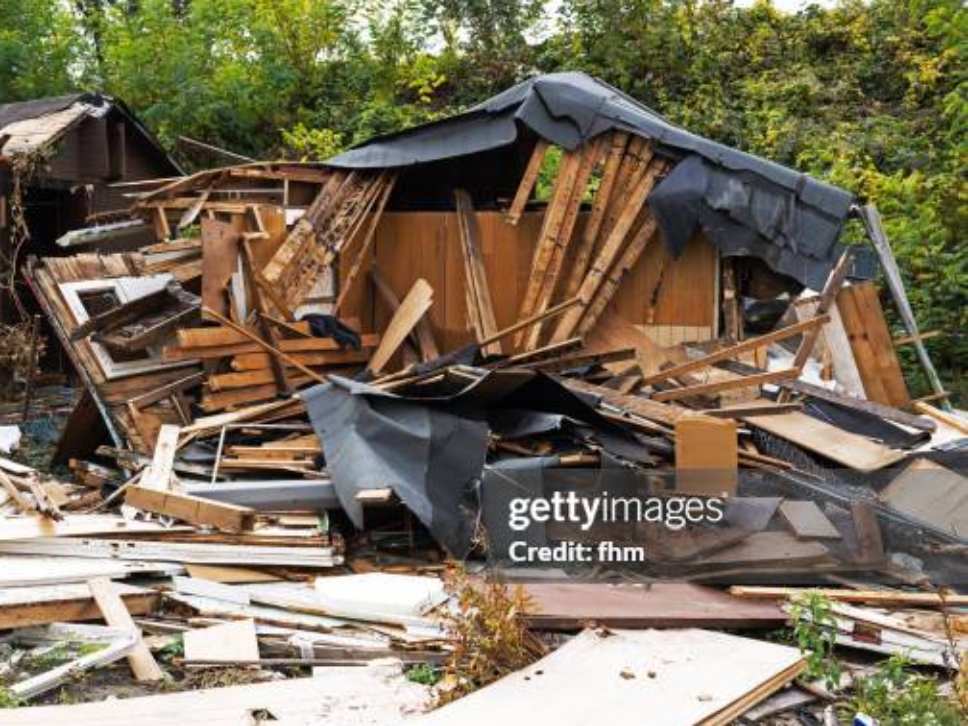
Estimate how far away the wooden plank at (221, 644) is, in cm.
609.0
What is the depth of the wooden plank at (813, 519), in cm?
695.7
